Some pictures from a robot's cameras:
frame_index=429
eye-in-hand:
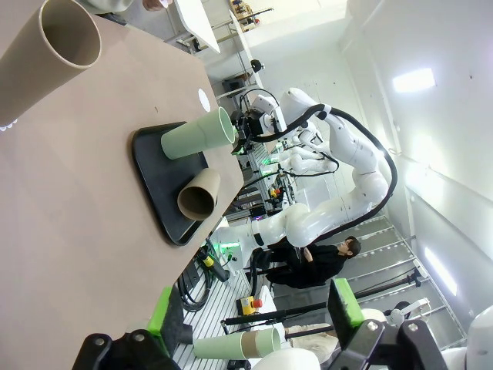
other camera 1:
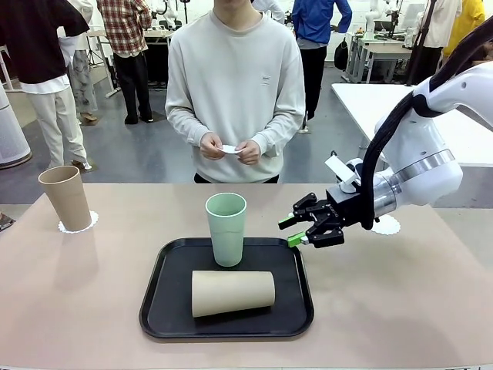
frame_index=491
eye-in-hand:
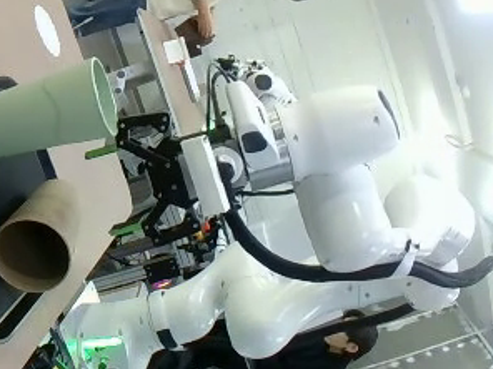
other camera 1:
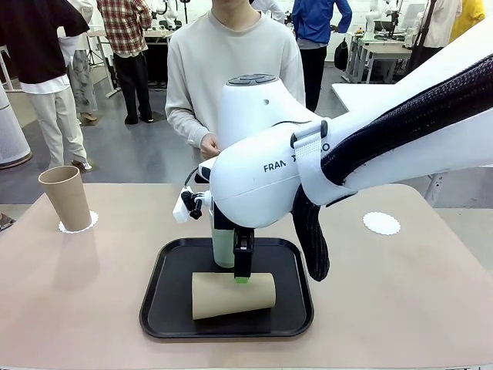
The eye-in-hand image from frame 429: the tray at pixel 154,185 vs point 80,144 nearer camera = Point 80,144.
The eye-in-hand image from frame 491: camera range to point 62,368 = 89 cm.
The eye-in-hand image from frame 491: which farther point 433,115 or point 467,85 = Point 433,115.
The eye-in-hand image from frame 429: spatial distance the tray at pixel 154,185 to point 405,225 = 470 cm.
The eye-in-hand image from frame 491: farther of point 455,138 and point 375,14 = Point 375,14.
